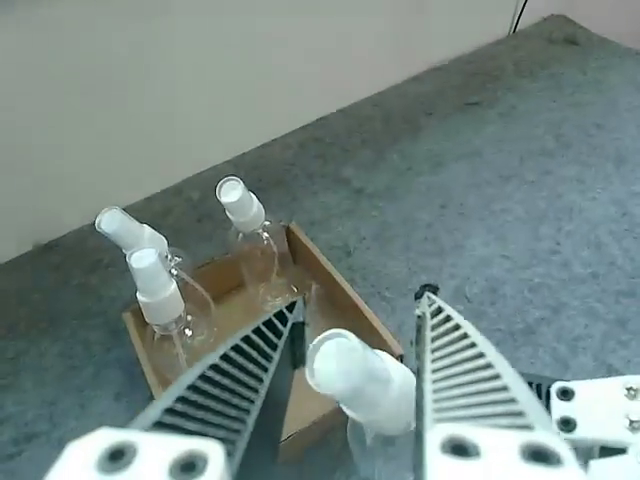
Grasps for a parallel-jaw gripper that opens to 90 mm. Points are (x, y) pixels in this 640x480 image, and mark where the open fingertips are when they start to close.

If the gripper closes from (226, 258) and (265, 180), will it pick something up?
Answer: Yes

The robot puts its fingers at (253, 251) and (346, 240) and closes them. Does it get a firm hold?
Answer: No

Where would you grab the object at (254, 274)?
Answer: [[205, 214], [286, 205]]

